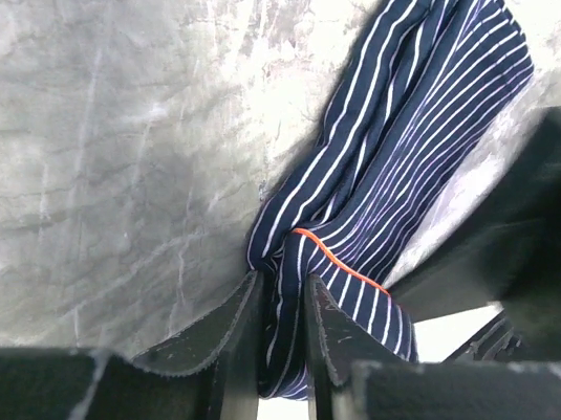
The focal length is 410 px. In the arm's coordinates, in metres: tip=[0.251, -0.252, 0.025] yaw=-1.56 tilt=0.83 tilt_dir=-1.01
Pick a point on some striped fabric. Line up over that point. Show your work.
Striped fabric: pixel (440, 58)
Where the gripper would land: (286, 281)
Gap right in the image ≈ 0.081 m
Gap up in the image ≈ 0.072 m
Image right, in the arm's axes = (cos(yaw), sin(yaw)) = (cos(-1.56), sin(-1.56)) = (0.011, -1.000)
Image up, in the arm's axes = (-sin(yaw), cos(yaw)) = (1.000, 0.011)
Move = gap right × image right + gap up × image up = 0.081 × (0.011, -1.000) + 0.072 × (1.000, 0.011) = (0.073, -0.080) m
New position = tip + move = (0.251, -0.252) + (0.073, -0.080) = (0.324, -0.332) m
Distance to move = √(0.073² + (-0.080)²) = 0.108 m
Lined up before moving (within 0.02 m)? 0.108 ≥ 0.02, so no
